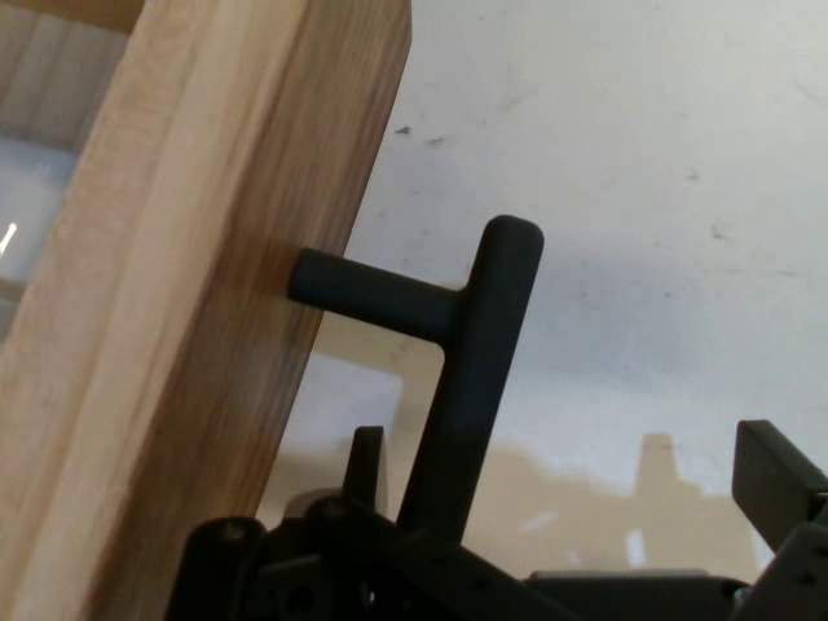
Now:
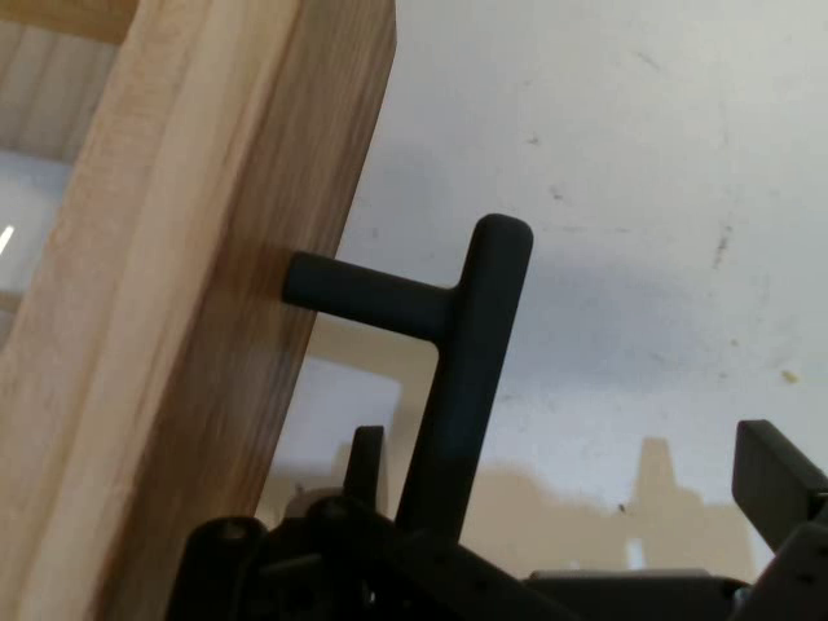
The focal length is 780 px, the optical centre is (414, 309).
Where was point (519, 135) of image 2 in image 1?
[676, 164]
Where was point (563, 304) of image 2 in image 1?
[725, 344]
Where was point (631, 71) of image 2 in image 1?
[793, 101]
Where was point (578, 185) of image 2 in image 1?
[740, 219]
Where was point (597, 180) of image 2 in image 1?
[759, 214]
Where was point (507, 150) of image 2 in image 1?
[664, 180]
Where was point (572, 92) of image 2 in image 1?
[731, 121]
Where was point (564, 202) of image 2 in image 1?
[725, 236]
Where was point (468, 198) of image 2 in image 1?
[624, 229]
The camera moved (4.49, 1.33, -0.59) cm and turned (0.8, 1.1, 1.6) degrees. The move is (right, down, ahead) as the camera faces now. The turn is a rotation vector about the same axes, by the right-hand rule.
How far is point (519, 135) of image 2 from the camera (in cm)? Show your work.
Match in image 1: (676, 164)
Lens distortion: small
Corrected for the turn = (676, 164) rotated by (-0.8, -1.1, -1.6) degrees = (655, 169)
Parallax in x = 655 - 519 = 136 px
Pixels from centre = 655 - 414 = 241 px
Depth = (focal length * move right - pixels from centre * move ahead) / parallax = (780 * 4.49 - 241 * (-0.59)) / 136 = (3502.2 - (-142.19)) / 136 = 3644.39 / 136 = 26.8 cm
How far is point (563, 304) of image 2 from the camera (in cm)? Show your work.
Match in image 1: (725, 344)
Lens distortion: small
Corrected for the turn = (725, 344) rotated by (-0.8, -1.1, -1.6) degrees = (709, 346)
Parallax in x = 709 - 563 = 146 px
Pixels from centre = 709 - 414 = 295 px
Depth = (focal length * move right - pixels from centre * move ahead) / parallax = (780 * 4.49 - 295 * (-0.59)) / 146 = (3502.2 - (-174.05)) / 146 = 3676.25 / 146 = 25.2 cm
